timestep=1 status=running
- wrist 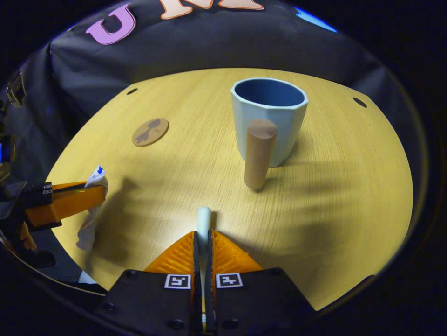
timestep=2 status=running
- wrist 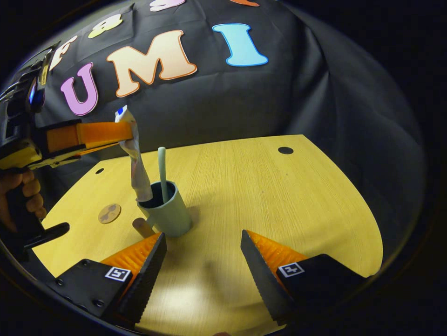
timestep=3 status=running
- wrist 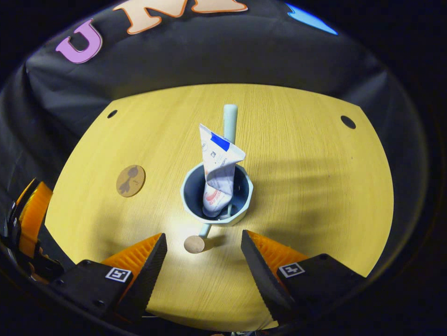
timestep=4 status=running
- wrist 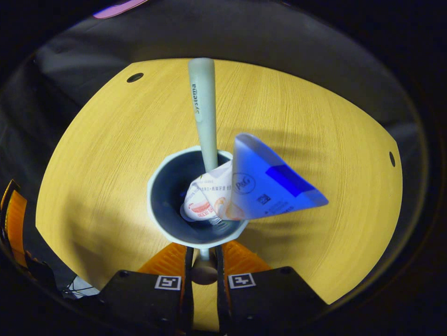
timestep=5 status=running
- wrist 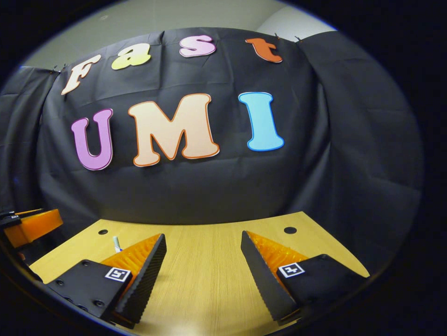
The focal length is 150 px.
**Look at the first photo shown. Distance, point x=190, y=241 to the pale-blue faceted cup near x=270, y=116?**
5.3 inches

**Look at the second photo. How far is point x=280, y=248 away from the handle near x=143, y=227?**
7.0 inches

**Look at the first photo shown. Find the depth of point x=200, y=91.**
13.4 inches

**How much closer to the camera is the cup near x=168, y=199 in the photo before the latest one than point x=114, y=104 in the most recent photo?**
14.6 inches

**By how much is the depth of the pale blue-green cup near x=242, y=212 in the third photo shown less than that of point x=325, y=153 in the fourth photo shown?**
3.8 inches

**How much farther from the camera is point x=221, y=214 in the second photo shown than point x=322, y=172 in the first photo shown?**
4.9 inches

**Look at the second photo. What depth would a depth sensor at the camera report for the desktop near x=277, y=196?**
12.5 inches

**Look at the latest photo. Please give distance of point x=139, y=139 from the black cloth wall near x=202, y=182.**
13.0 inches

